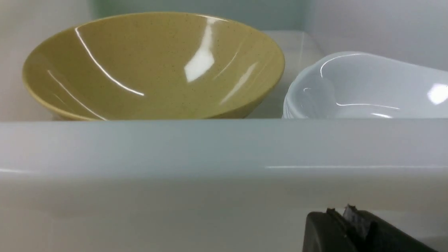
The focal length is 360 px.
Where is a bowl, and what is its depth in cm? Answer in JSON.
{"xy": [155, 65], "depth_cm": 40.7}
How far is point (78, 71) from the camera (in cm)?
35.6
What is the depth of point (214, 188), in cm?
12.0
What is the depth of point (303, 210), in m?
0.128
